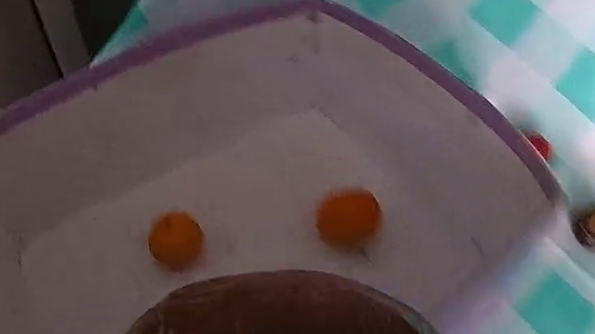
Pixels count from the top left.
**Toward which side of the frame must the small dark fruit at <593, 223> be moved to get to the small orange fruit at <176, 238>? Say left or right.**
Left.

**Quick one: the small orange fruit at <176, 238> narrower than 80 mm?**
Yes.

